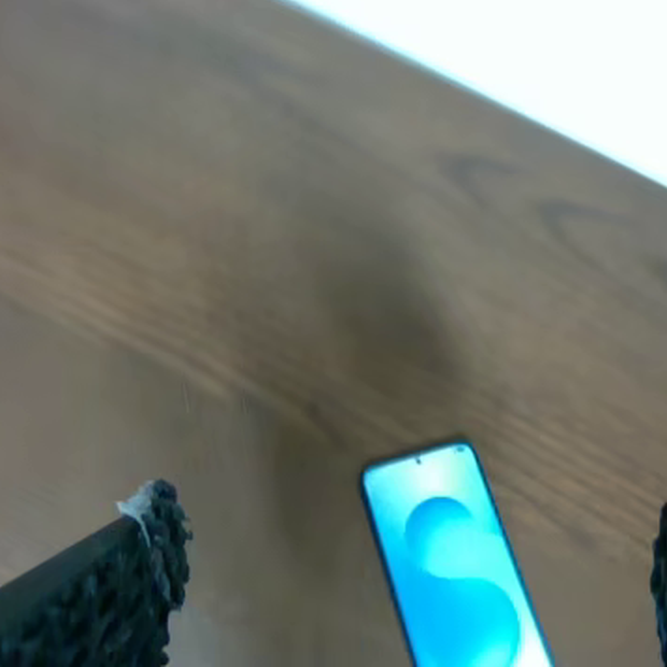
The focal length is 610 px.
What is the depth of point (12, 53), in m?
0.413
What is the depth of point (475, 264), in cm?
45.2
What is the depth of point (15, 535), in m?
0.292
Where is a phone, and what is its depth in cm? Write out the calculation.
Pixel: (464, 608)
Edge pixels: (391, 587), (510, 548)
Span in the image = sqrt((510 - 391)^2 + (587 - 548)^2) = 125 px
Physical span ≈ 7.3 cm
Depth = focal length * physical span / span in the image = 610 * 7.3 / 125 = 35.6 cm
